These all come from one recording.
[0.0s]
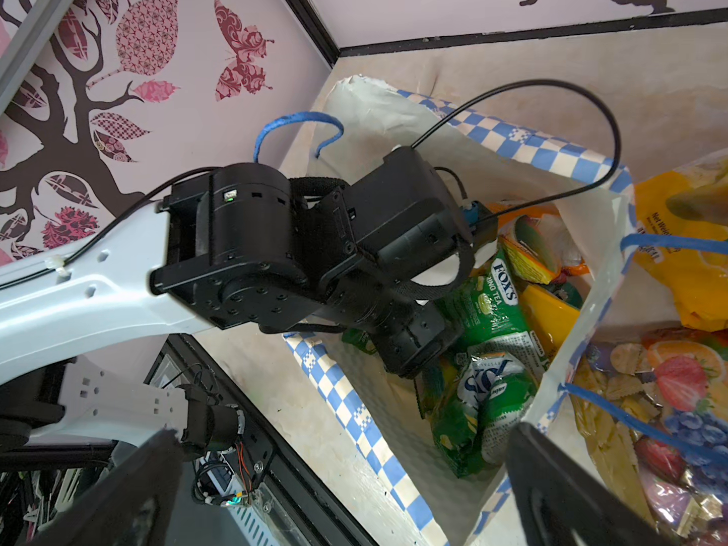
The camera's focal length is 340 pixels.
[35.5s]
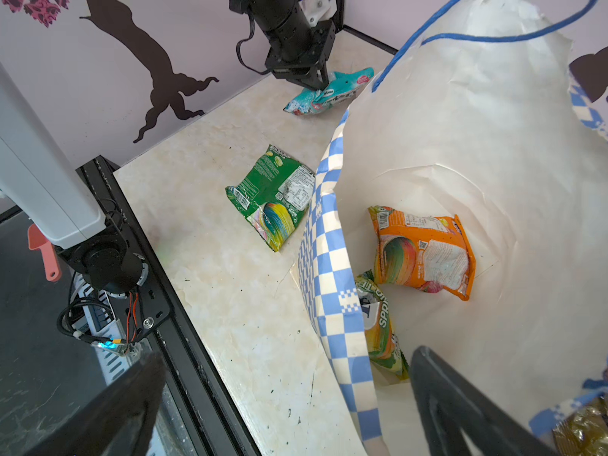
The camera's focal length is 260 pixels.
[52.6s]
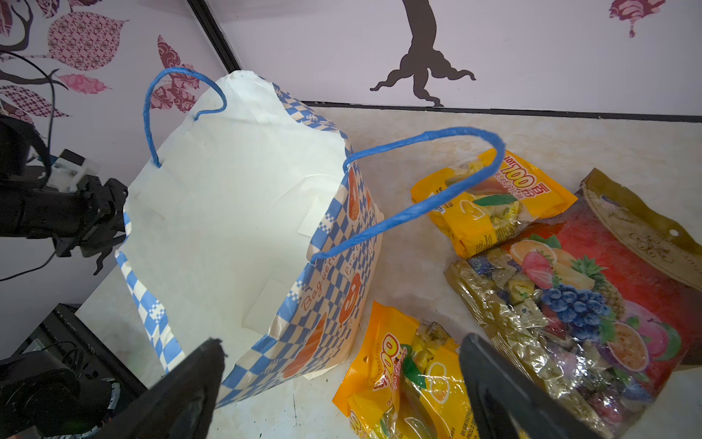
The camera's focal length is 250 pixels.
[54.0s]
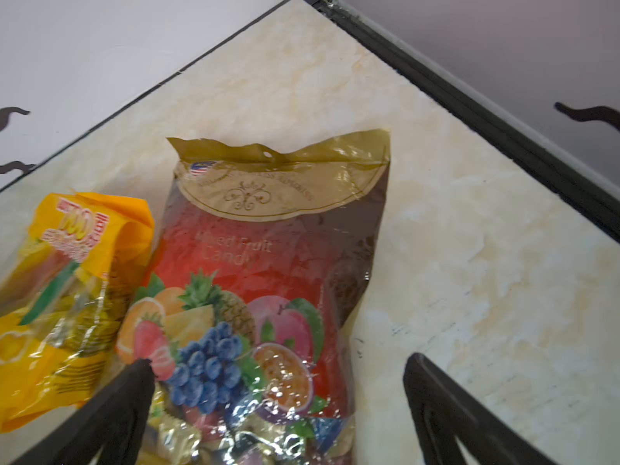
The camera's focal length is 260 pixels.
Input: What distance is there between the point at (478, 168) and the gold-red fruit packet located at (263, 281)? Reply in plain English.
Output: The distance separating the point at (478, 168) and the gold-red fruit packet located at (263, 281) is roughly 0.201m.
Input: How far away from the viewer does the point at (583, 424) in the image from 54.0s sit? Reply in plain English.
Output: The z-distance from the camera to the point at (583, 424) in the image from 54.0s is 0.174m.
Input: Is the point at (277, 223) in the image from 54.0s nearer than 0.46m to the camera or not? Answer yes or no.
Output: yes
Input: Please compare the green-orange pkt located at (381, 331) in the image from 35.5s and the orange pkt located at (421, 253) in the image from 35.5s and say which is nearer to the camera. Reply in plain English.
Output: Of the green-orange pkt located at (381, 331) in the image from 35.5s and the orange pkt located at (421, 253) in the image from 35.5s, the shallower in depth is the green-orange pkt.
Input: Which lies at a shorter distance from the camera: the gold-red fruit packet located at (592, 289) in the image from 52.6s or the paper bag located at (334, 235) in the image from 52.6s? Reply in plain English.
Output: Of the gold-red fruit packet located at (592, 289) in the image from 52.6s and the paper bag located at (334, 235) in the image from 52.6s, the lower depth value goes to the paper bag.
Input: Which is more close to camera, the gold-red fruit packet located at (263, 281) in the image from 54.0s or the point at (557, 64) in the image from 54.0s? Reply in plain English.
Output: Between the gold-red fruit packet located at (263, 281) in the image from 54.0s and the point at (557, 64) in the image from 54.0s, the one more in the foreground is the gold-red fruit packet located at (263, 281) in the image from 54.0s.
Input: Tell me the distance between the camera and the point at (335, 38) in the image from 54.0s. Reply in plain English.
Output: Along the camera's viewing axis, the point at (335, 38) in the image from 54.0s is 0.330m out.
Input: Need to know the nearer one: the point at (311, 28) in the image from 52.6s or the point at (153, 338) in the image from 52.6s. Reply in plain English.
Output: Comparing how far the point at (311, 28) in the image from 52.6s and the point at (153, 338) in the image from 52.6s are from the camera, the nearer is the point at (153, 338) in the image from 52.6s.
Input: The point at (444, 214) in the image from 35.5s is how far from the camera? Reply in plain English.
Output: The point at (444, 214) in the image from 35.5s has a depth from the camera of 0.418m.
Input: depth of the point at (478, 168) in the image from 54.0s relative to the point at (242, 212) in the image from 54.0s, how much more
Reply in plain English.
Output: Relative to the point at (242, 212) in the image from 54.0s, the point at (478, 168) in the image from 54.0s is further back by 0.040m.
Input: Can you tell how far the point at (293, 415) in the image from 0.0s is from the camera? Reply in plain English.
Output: In camera coordinates, the point at (293, 415) in the image from 0.0s has a depth of 0.534m.
